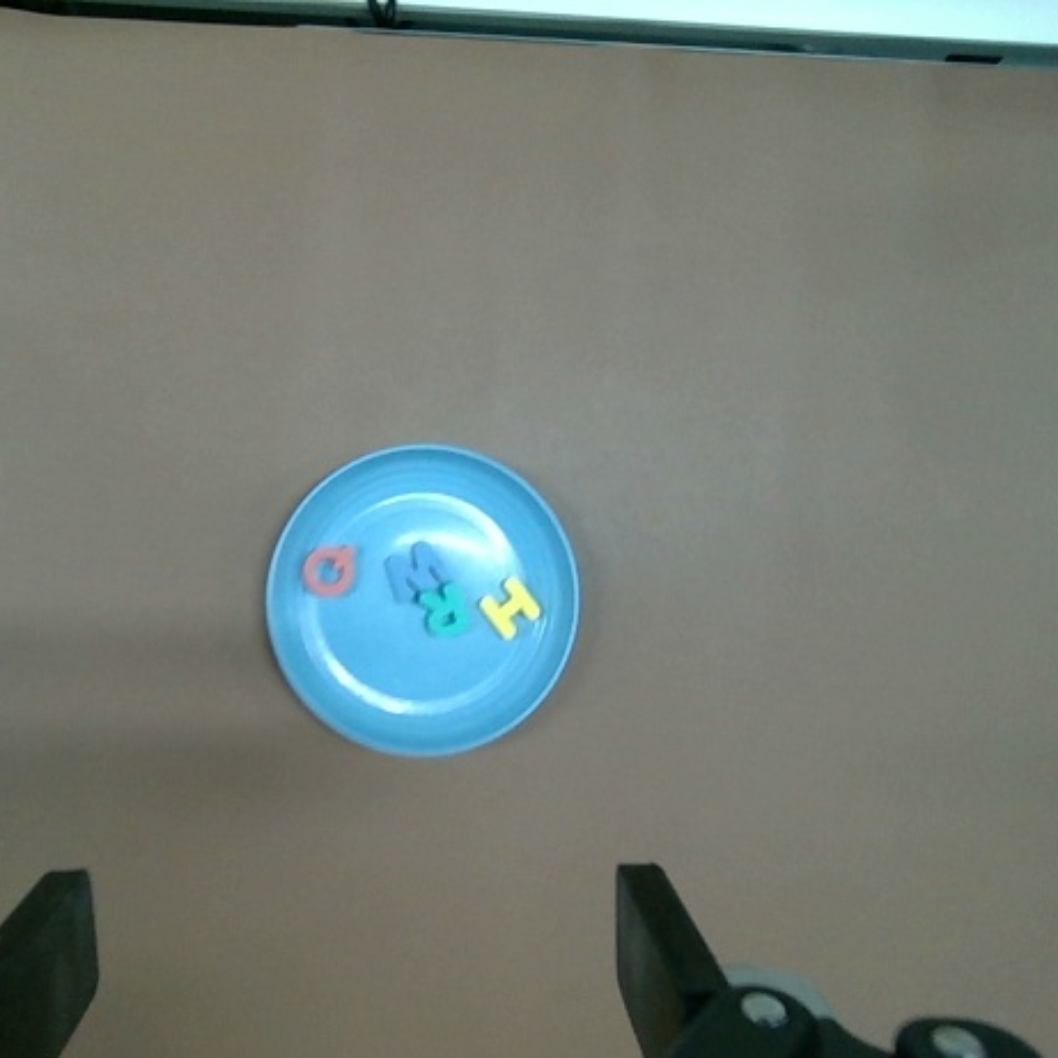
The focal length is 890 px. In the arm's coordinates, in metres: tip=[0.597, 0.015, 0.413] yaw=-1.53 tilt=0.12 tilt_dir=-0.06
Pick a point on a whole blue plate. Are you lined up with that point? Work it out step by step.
Whole blue plate: pixel (423, 689)
Where the gripper would land: (386, 645)
Offset right in the image ≈ 0.024 m
Offset up in the image ≈ -0.029 m
Image right, in the arm's axes = (cos(yaw), sin(yaw)) = (cos(-1.53), sin(-1.53)) = (0.041, -0.999)
Image up, in the arm's axes = (-sin(yaw), cos(yaw)) = (0.999, 0.041)
Move = offset right * image right + offset up * image up = 0.024 * (0.041, -0.999) + (-0.029) * (0.999, 0.041) = (-0.028, -0.025) m
Goal = tip + move = (0.597, 0.015) + (-0.028, -0.025) = (0.569, -0.010) m
Length of the move = sqrt((-0.028)^2 + (-0.025)^2) = 0.038 m
Lined up (within 0.02 m)? 0.038 >= 0.02, so no
